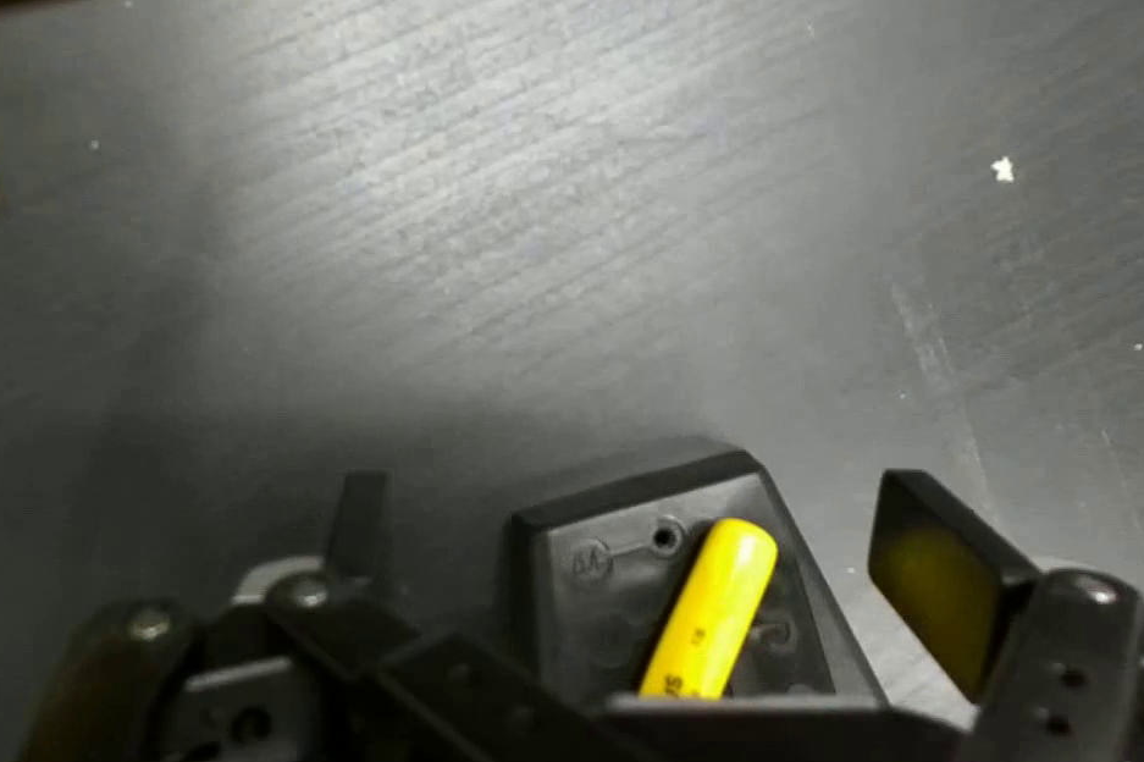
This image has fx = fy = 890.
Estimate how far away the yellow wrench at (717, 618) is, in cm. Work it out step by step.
Actual span ≈ 1.5 cm
Edge pixels: (676, 600), (748, 631)
Apparent span = √((748 - 676)² + (631 - 600)²) = 78 px
Depth = focal length · actual span / apparent span = 890 · 1.5 / 78 = 17.1 cm
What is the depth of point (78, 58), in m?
0.178
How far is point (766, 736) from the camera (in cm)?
9.2
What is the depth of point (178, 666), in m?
0.100
